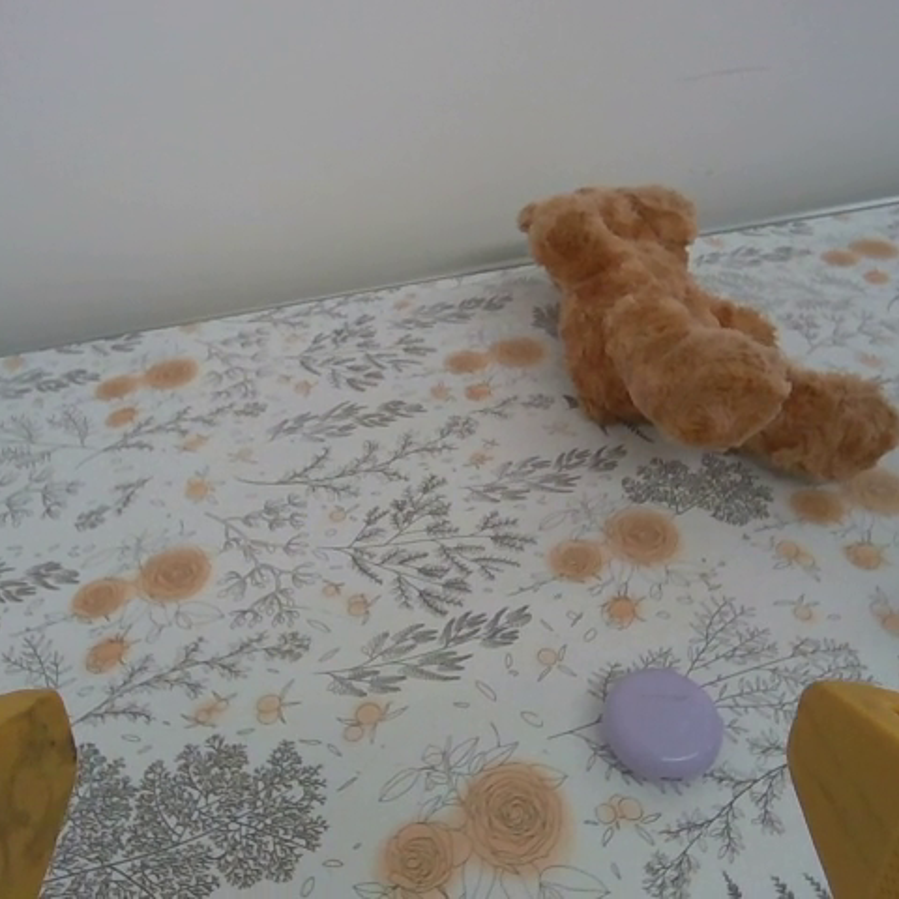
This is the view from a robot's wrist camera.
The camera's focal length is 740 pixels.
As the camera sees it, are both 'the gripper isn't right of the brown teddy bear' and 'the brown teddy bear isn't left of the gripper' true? Yes.
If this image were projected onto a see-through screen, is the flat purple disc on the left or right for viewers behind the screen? Left.
